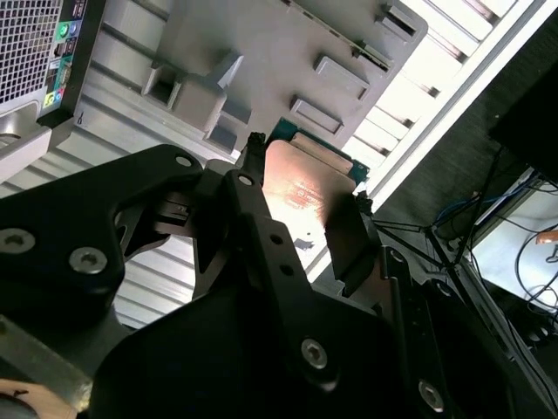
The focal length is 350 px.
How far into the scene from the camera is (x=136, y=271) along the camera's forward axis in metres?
0.509

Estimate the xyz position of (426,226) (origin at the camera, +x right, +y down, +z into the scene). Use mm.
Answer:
(585, 73, 1353)

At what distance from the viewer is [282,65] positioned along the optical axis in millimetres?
345

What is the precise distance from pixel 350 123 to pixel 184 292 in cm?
34.8

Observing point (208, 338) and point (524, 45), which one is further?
point (524, 45)

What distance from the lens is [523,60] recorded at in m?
1.113

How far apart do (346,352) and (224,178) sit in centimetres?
6.2

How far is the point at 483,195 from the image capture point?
120.9 cm

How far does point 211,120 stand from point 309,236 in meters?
0.120

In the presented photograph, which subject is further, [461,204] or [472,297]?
[461,204]

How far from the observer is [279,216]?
0.510 feet

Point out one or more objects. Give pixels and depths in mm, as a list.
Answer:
- cpu [305,188]: 150 mm

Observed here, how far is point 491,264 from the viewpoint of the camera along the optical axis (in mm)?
1394

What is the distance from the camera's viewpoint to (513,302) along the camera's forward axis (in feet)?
5.274

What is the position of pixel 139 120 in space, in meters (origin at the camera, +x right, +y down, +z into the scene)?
(-0.155, -0.098, 0.387)

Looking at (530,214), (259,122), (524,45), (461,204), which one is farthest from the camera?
(461,204)

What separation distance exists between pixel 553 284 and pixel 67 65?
1823 mm

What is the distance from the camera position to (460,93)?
363 millimetres
